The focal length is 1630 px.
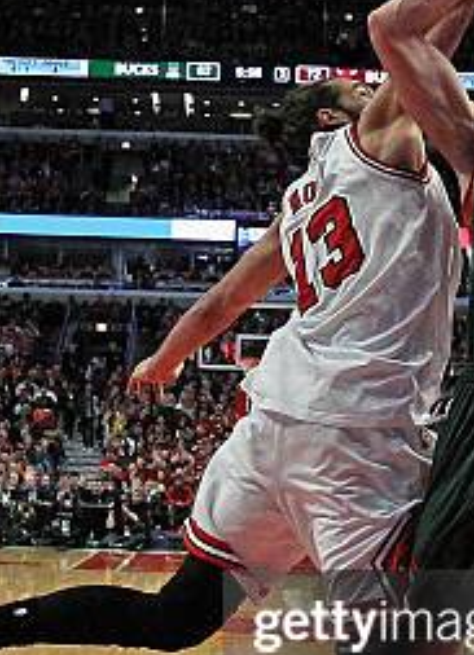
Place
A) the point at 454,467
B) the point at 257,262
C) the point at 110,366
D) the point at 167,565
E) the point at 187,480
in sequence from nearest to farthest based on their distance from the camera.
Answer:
the point at 454,467, the point at 257,262, the point at 167,565, the point at 187,480, the point at 110,366

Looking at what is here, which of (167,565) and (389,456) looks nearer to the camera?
(389,456)

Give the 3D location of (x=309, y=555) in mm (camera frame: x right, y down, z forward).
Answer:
(178, 559, 3969)

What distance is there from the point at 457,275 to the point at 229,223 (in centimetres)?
3234

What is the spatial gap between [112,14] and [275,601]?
2618 centimetres

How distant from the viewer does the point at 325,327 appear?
3825 mm

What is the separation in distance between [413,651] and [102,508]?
66.2ft

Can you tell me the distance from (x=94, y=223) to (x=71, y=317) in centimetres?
248

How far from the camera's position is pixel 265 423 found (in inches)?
152

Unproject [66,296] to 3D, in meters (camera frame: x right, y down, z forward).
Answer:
(-3.83, -0.69, 36.69)

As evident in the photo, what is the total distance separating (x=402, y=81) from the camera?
12.0ft

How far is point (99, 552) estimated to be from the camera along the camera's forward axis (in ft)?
72.6

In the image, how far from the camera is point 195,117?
38257 millimetres

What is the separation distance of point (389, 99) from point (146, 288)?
31634mm

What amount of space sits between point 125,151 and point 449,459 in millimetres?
36693

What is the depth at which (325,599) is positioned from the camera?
12.4 feet

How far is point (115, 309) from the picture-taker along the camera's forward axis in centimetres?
3752

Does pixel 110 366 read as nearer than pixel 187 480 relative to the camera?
No

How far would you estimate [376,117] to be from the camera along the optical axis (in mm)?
3843

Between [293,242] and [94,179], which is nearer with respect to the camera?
[293,242]

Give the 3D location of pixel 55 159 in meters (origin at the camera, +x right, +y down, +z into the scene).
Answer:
(-4.31, -4.00, 39.08)

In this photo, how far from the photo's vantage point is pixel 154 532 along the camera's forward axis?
2315 cm

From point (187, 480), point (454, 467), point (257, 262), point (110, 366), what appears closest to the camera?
point (454, 467)
